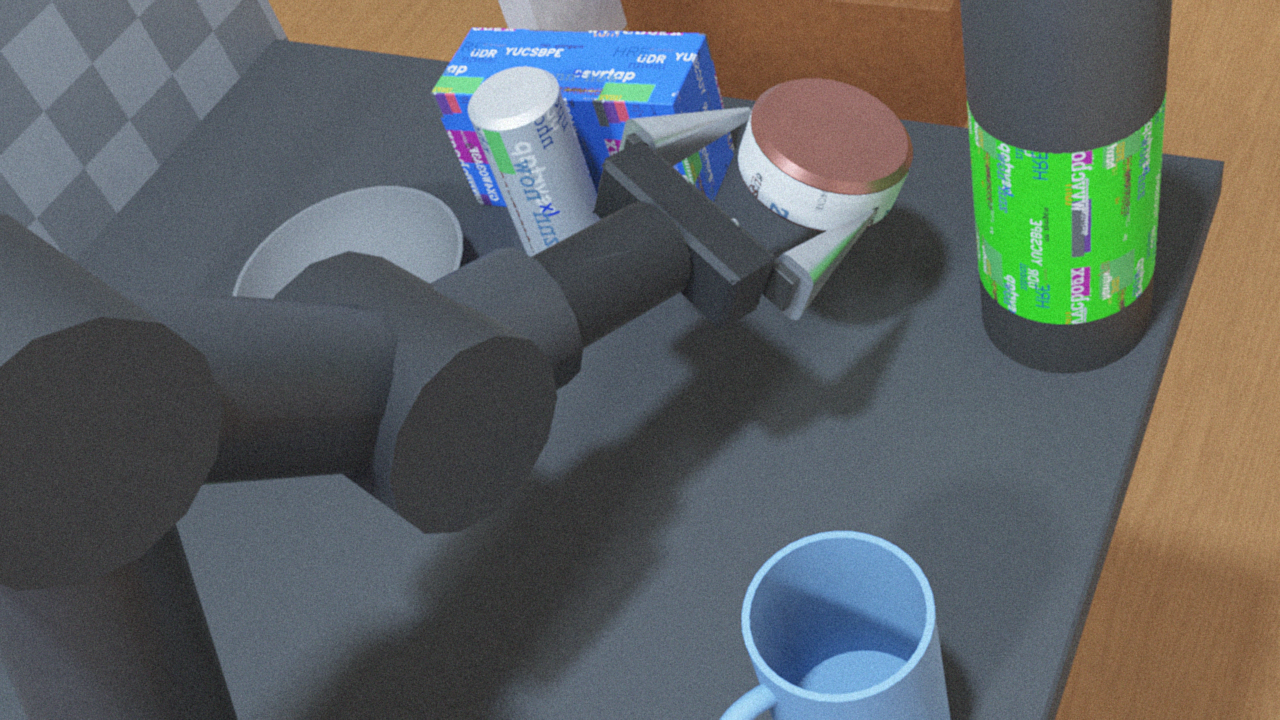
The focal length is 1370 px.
(1) Which is nearer to the camera, would you say: point (x=827, y=646) or point (x=359, y=251)?
Solution: point (x=827, y=646)
(2) Which is nearer to the camera, would you say: point (x=901, y=625) or point (x=493, y=633)?
Solution: point (x=901, y=625)
(3) Which is nearer to the camera, would you say: point (x=761, y=212) or the can at (x=824, y=153)?
Solution: the can at (x=824, y=153)
(4) Which is nearer to the camera, would you say: point (x=818, y=552) or point (x=779, y=188)?
Solution: point (x=818, y=552)
(5) In three-dimensional space, how far apart are point (x=779, y=188) and the can at (x=824, y=153)? No need to be exact.
Solution: 28 mm
(6) Taking depth into account, what's the distance between point (x=818, y=552) and point (x=493, y=633)? No need to be exact.
Solution: 202 mm
